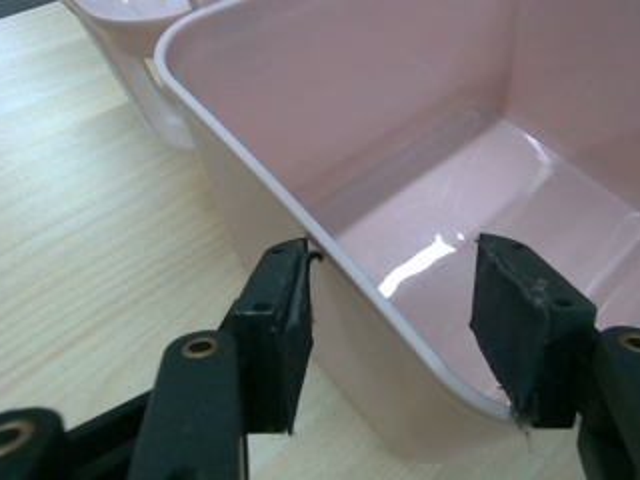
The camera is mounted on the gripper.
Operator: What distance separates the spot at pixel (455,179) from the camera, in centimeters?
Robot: Approximately 26.8cm.
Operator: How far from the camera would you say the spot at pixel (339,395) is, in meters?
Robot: Approximately 0.200m.
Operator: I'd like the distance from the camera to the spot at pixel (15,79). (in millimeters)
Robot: Approximately 335mm.
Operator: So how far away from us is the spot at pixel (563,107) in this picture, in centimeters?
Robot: Approximately 25.8cm.
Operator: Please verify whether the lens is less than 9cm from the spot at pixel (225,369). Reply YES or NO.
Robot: YES.
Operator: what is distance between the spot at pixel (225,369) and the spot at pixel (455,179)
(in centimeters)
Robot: Approximately 23.5cm.
